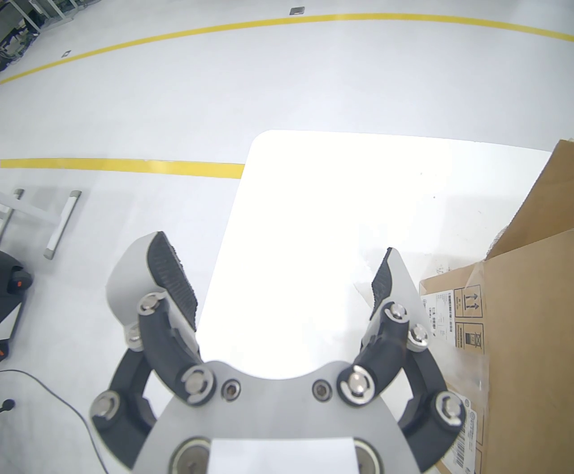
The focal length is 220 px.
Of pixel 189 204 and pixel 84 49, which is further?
pixel 84 49

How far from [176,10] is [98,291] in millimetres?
2722

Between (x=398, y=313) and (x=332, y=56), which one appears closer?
(x=398, y=313)

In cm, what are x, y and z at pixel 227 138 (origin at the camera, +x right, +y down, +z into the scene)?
(-32.4, -63.0, 132.6)

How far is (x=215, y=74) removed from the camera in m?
1.538

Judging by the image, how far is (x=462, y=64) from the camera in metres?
1.241

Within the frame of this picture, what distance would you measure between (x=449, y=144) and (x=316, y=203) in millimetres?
300

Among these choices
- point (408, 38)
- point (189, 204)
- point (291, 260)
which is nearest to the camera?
point (291, 260)

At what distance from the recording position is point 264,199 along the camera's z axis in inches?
17.86

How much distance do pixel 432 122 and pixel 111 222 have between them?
6.422 feet

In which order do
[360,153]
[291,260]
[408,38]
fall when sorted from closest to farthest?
1. [291,260]
2. [360,153]
3. [408,38]

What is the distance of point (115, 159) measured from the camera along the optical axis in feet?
4.670

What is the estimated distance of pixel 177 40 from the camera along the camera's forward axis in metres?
1.767

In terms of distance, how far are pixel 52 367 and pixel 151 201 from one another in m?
1.057

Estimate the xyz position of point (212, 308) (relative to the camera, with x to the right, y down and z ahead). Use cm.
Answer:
(-12.4, 12.9, 40.0)

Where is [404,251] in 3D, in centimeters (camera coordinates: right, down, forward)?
(22.3, 2.1, 37.5)

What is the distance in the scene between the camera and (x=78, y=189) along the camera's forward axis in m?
1.397

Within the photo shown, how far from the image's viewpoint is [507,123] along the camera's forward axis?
107.7cm

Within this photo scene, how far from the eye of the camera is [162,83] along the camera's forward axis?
160.5 cm

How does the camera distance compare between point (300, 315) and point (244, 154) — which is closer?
point (300, 315)

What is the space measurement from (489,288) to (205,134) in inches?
60.59

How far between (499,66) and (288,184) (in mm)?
1885

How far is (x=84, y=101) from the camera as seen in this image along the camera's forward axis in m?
1.716
